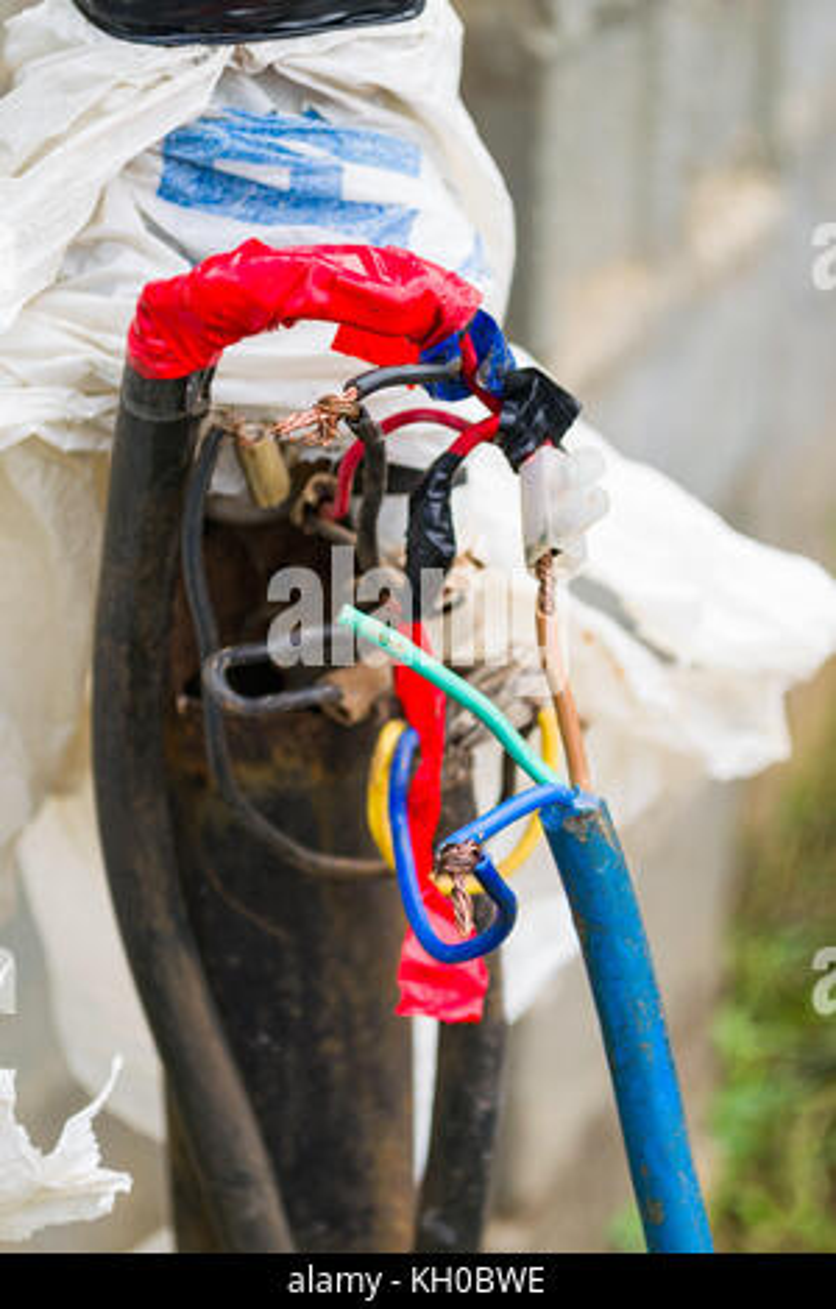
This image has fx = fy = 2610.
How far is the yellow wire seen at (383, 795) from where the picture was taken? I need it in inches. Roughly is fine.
24 in
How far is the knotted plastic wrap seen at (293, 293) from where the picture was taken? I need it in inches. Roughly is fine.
21 in
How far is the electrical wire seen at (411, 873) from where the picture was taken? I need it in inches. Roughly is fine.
22 in
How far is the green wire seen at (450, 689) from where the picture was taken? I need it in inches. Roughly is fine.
22 in
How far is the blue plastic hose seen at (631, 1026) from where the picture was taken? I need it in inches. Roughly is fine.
22 in
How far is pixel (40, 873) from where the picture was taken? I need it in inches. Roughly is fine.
30 in
